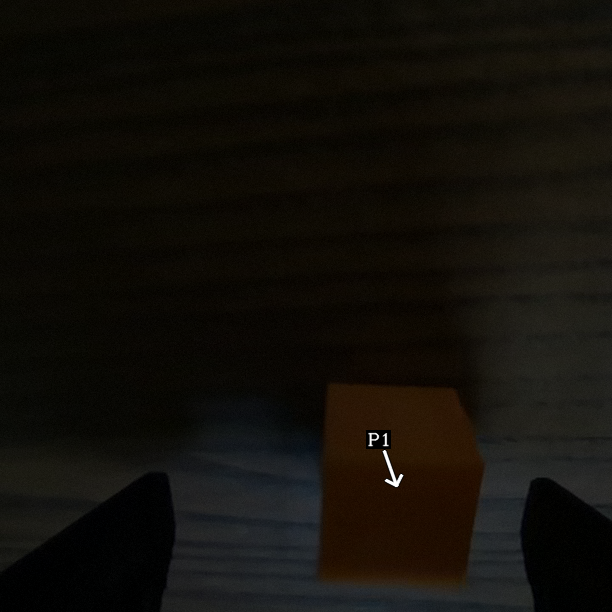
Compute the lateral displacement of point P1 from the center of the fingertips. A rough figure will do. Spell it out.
One centimetre right
